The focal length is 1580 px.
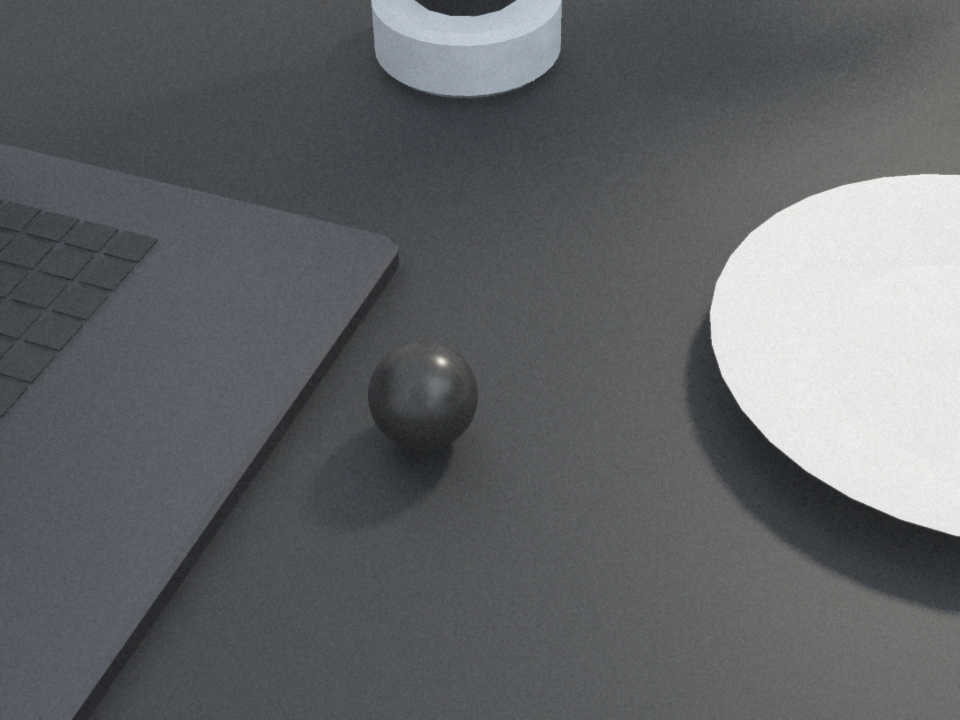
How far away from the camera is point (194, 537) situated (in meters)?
0.533

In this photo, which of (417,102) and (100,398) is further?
(417,102)

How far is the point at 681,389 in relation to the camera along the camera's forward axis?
0.598 meters

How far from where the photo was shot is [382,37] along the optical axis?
2.449 ft

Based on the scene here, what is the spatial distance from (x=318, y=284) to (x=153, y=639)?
17.1 centimetres

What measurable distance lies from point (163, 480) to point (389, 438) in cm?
8.1

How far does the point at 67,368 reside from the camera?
1.951 feet

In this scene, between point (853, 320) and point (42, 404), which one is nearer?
point (42, 404)

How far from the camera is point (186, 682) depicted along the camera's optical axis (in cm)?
50.3

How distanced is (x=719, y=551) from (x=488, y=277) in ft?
0.550

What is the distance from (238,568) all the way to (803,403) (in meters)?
0.211

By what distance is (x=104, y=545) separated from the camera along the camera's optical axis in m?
0.530

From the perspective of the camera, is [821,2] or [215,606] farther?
[821,2]

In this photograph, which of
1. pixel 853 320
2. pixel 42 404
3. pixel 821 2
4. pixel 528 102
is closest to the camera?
pixel 42 404

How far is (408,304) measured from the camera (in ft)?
2.089

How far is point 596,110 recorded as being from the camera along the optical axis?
2.418ft

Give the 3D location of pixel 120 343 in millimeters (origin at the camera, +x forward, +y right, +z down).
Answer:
(605, -138, -6)

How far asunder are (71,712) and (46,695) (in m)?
0.010

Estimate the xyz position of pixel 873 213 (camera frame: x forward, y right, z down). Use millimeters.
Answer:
(654, 163, -61)

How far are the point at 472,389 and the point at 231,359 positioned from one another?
0.325 feet

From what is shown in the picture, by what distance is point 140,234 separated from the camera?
0.653 m

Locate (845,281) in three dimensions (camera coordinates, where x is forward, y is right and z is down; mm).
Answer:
(633, 147, -32)

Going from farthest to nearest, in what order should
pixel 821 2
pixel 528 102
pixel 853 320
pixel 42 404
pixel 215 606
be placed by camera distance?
pixel 821 2
pixel 528 102
pixel 853 320
pixel 42 404
pixel 215 606
